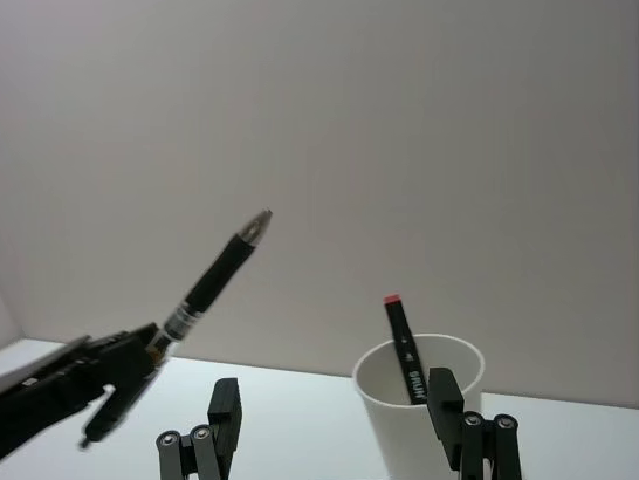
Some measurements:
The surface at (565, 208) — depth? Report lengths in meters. 0.361 meters
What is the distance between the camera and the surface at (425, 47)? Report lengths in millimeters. 361 millimeters
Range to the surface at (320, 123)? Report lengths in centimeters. 42.9 centimeters
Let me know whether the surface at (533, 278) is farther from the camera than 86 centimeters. Nope
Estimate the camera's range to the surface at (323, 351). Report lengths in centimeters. 54.3 centimeters
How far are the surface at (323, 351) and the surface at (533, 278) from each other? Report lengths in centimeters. 25.3 centimeters
